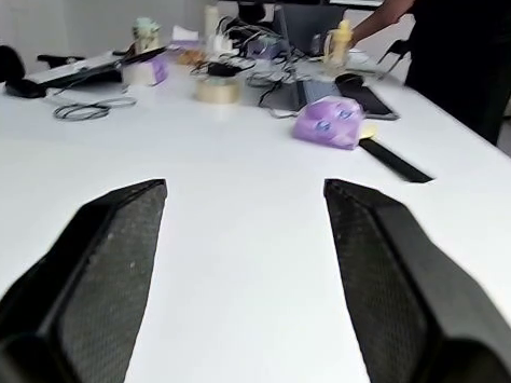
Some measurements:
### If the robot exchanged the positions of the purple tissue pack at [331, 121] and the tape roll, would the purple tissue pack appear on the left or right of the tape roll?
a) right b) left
b)

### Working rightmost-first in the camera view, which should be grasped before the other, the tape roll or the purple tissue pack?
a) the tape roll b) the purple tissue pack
b)

